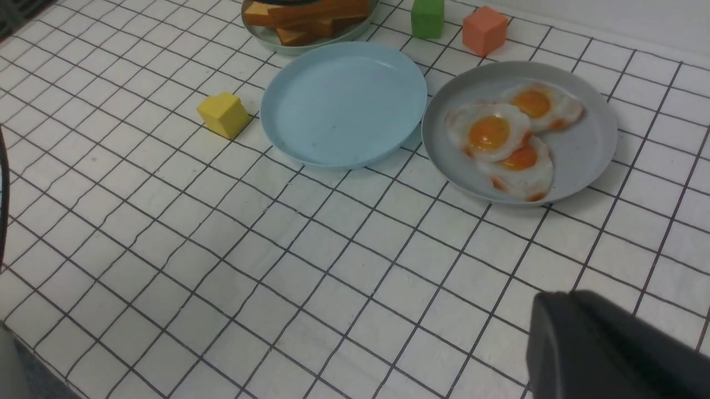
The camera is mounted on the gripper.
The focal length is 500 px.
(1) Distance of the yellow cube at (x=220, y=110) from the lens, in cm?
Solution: 54.8 cm
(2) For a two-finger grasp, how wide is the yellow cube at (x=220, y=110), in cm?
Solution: 5.0 cm
